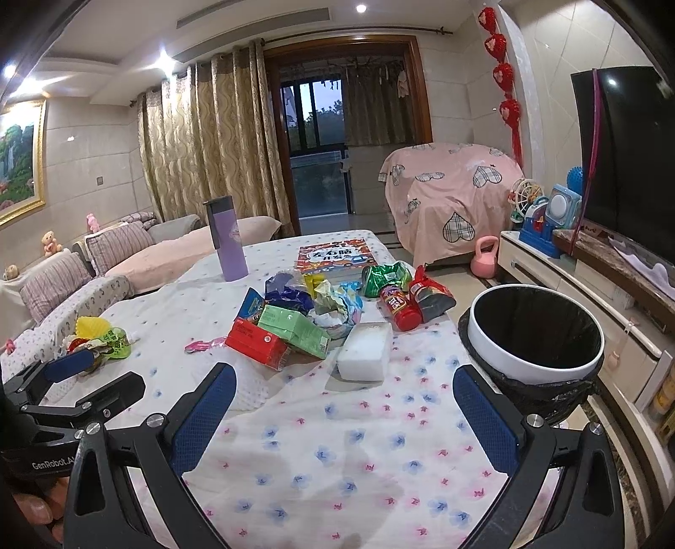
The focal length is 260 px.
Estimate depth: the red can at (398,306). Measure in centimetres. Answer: Roughly 35.3 cm.
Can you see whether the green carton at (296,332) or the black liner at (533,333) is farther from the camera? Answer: The black liner.
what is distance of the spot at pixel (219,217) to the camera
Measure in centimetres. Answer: Roughly 49.9 cm.
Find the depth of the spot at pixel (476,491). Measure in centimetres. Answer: Roughly 13.4 cm.
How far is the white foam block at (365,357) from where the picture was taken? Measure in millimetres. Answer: Roughly 254 mm.
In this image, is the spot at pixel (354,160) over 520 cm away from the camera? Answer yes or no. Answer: No.
